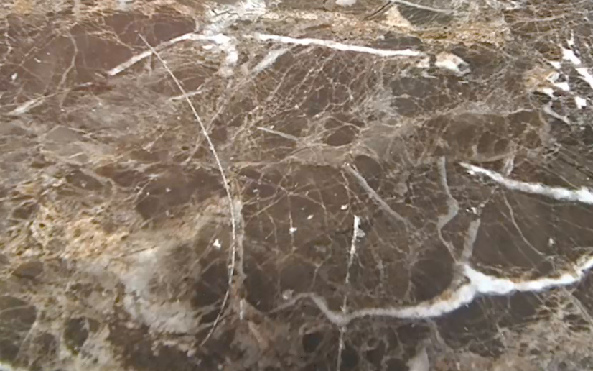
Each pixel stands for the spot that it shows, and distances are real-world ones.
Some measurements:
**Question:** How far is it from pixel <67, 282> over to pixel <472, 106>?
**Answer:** 17.8cm

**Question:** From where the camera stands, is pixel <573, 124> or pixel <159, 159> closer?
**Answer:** pixel <159, 159>

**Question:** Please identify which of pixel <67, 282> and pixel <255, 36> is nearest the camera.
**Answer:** pixel <67, 282>

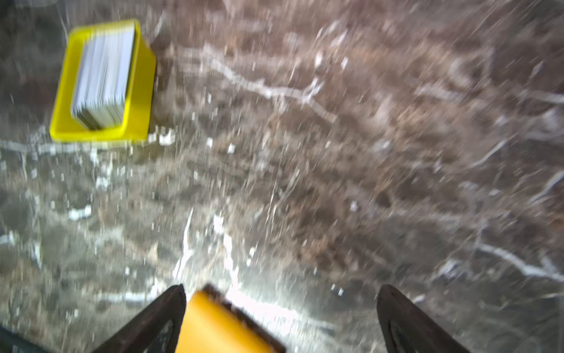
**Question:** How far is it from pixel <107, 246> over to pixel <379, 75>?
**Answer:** 36.8cm

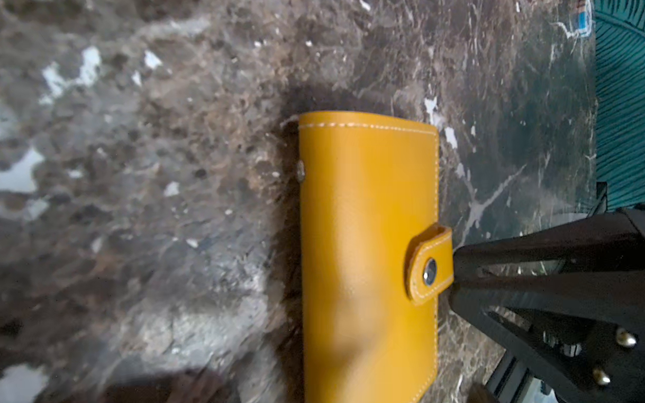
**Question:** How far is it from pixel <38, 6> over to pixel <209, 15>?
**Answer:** 3.5cm

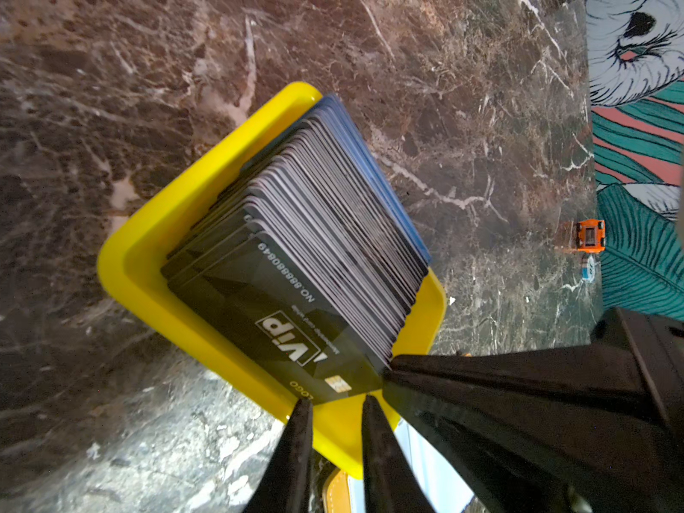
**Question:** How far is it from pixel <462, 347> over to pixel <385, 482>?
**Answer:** 21.0cm

